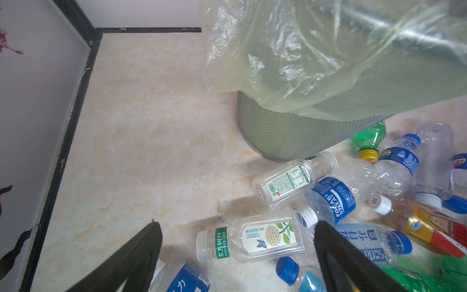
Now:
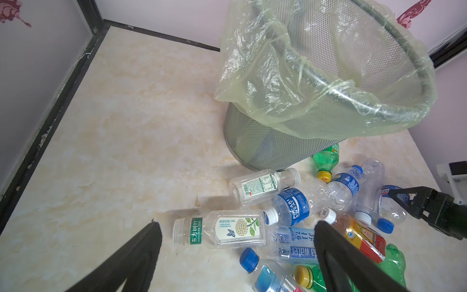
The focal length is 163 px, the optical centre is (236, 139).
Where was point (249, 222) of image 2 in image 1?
[281, 228]
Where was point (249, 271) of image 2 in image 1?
[290, 284]
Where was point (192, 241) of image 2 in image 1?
[219, 256]
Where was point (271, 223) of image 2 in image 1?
[310, 225]
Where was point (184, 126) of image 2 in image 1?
[193, 125]
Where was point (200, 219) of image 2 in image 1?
[224, 229]
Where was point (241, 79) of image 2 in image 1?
[238, 54]
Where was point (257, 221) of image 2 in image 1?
[291, 225]
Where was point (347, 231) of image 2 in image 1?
[410, 221]
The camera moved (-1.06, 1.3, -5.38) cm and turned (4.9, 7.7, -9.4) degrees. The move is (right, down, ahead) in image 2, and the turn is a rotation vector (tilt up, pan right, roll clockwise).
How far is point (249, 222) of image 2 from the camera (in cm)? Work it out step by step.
Match in image 1: (281, 228)
Lens distortion: small, but non-square pixels can throw off triangulation
Estimated depth ≈ 28.9 cm
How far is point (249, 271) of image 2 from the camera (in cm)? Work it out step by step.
Match in image 1: (290, 284)
Lens distortion: small, but non-square pixels can throw off triangulation
Estimated depth ≈ 28.0 cm
